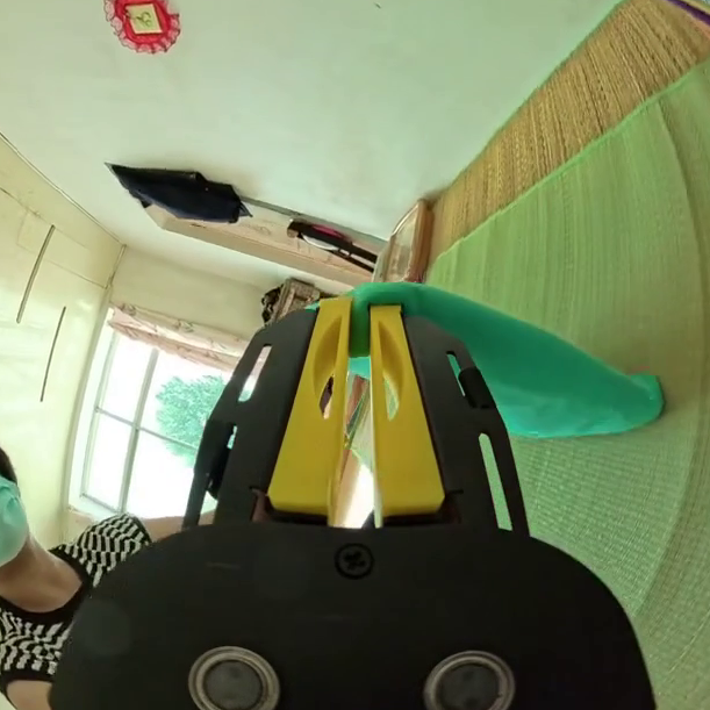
[request] what's the real distance the surface at column 410, row 269 to the surface at column 151, row 264
(in cm)
[reply] 365
[request] what's the real distance the surface at column 321, row 184 to the surface at column 456, row 149
(in cm)
[reply] 67
[request] what's the real distance the surface at column 272, row 196 to the surface at column 473, row 31
(in cm)
[reply] 131
[request] What's the camera's distance to the surface at column 456, row 149, in cm?
[reply] 94
